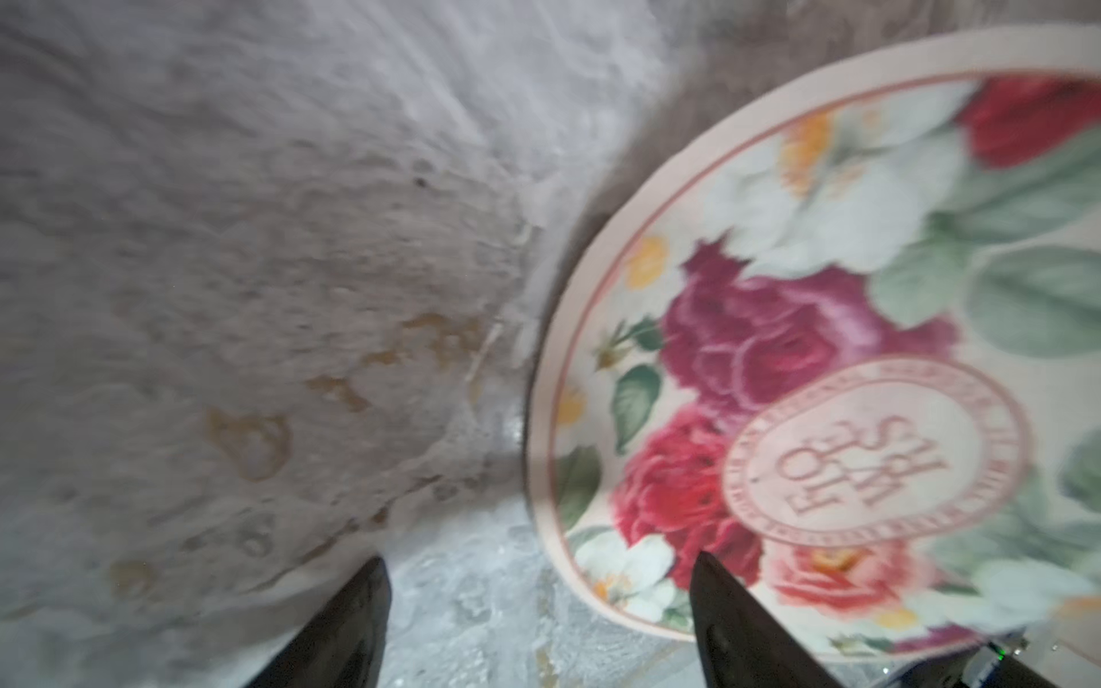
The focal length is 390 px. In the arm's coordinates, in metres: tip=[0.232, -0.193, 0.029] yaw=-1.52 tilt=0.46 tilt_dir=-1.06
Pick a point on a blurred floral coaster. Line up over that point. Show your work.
Blurred floral coaster: pixel (835, 370)
Going straight down, the gripper lands at: (522, 527)
Offset right in the picture ≈ 0.079 m
Offset up in the picture ≈ 0.041 m
Picture right, in the arm's axes = (cos(yaw), sin(yaw)) = (cos(-1.52), sin(-1.52)) = (0.051, -0.999)
Picture up, in the arm's axes = (-sin(yaw), cos(yaw)) = (0.999, 0.051)
Move = offset right × picture right + offset up × picture up = 0.079 × (0.051, -0.999) + 0.041 × (0.999, 0.051) = (0.045, -0.077) m
Target = tip + move = (0.232, -0.193) + (0.045, -0.077) = (0.277, -0.270) m
Distance to move = √(0.045² + (-0.077)²) = 0.089 m
Lined up to begin with (within 0.02 m)? 0.089 ≥ 0.02, so no
